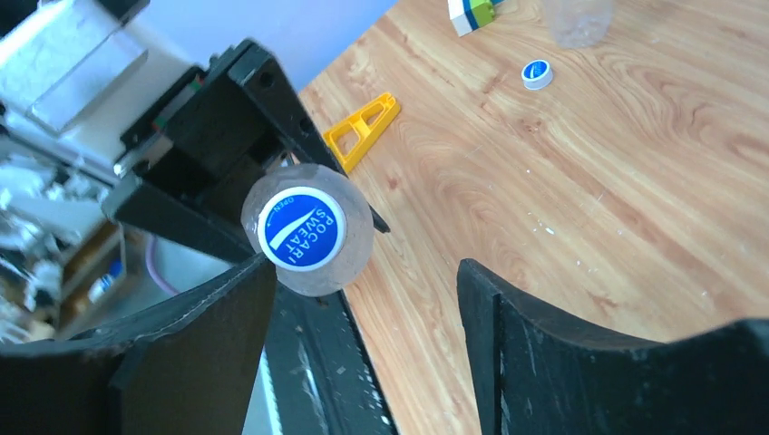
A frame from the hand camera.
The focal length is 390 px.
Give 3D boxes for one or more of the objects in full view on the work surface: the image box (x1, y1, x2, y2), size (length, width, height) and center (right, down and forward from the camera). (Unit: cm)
- blue bottle cap: [521, 60, 553, 91], [2.8, 2.7, 1.5], [16.9, -15.4, 42.4] cm

